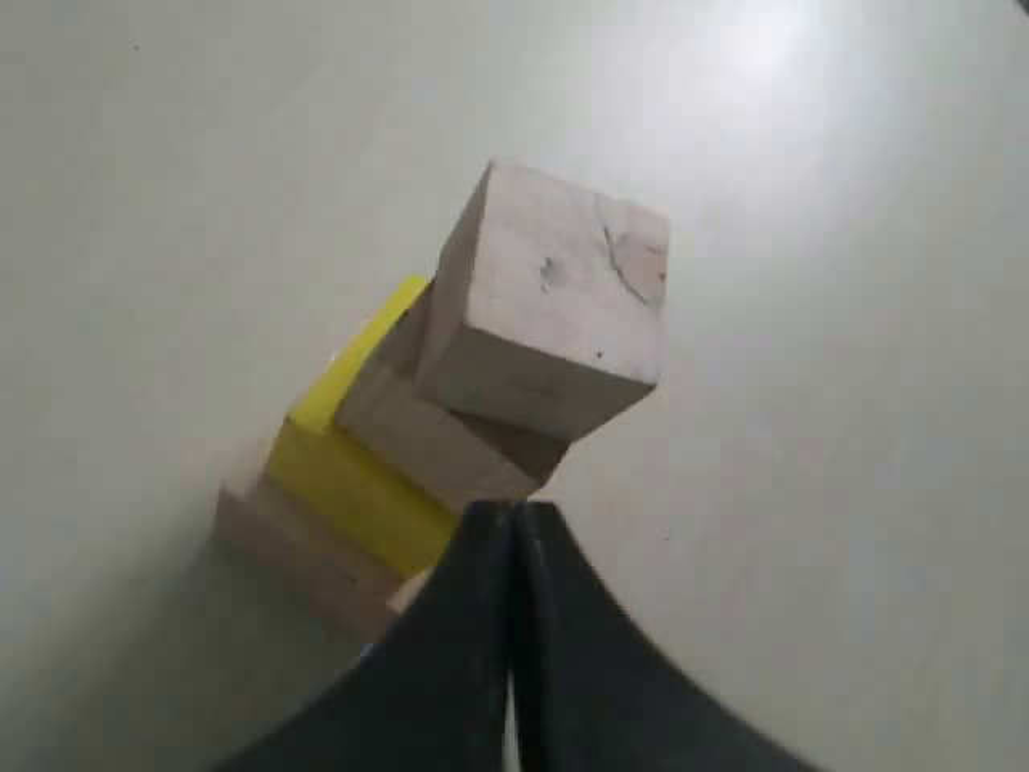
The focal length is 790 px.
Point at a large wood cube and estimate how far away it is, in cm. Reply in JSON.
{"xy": [549, 296], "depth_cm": 14.5}
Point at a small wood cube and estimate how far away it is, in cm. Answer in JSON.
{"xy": [462, 459], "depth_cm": 18.4}
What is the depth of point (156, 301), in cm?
34.6
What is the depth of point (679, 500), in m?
0.404
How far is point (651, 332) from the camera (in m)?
0.152
